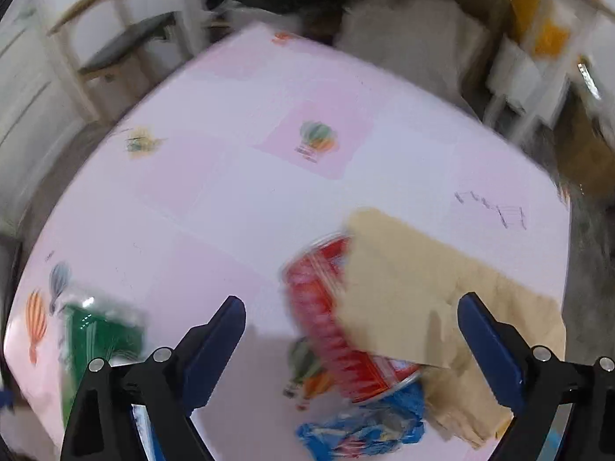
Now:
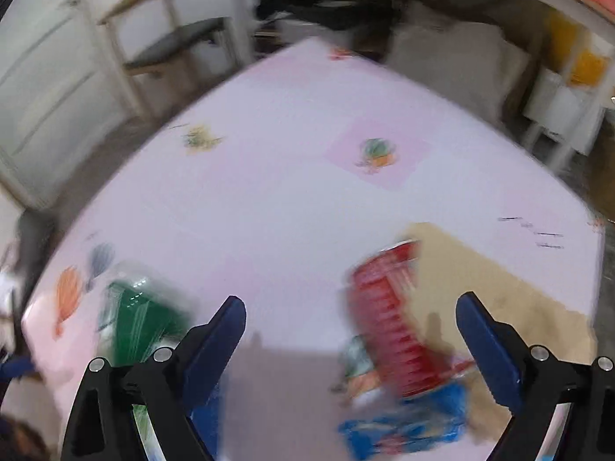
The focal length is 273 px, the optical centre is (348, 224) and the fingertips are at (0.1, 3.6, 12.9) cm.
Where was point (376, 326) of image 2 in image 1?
[315, 329]
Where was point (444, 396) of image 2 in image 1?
[396, 400]
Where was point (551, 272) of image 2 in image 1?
[515, 253]
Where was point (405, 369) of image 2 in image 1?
[348, 376]
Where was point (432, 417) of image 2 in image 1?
[386, 420]
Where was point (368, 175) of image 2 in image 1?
[308, 162]
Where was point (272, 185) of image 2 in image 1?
[210, 183]
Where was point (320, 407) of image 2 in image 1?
[276, 411]
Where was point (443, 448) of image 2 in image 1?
[406, 449]
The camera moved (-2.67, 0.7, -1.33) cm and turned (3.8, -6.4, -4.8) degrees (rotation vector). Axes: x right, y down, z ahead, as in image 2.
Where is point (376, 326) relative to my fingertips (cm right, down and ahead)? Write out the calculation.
In image 1: (315, 329)
Lens distortion: too large to triangulate
Depth ≈ 15.1 cm
Right of the camera ≈ 1.6 cm
Down from the camera ≈ 6.0 cm
Offset = (right, down, depth) - fingertips = (1.6, 6.0, 15.1) - (0.1, 3.6, 12.9) = (1.5, 2.4, 2.2) cm
Between the fingers? no
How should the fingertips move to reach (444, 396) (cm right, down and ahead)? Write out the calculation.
In image 1: (396, 400)
Lens distortion: too large to triangulate
Depth ≈ 14.4 cm
Right of the camera ≈ 6.3 cm
Down from the camera ≈ 11.2 cm
Offset = (right, down, depth) - fingertips = (6.3, 11.2, 14.4) - (0.1, 3.6, 12.9) = (6.2, 7.6, 1.5) cm
Between the fingers? no
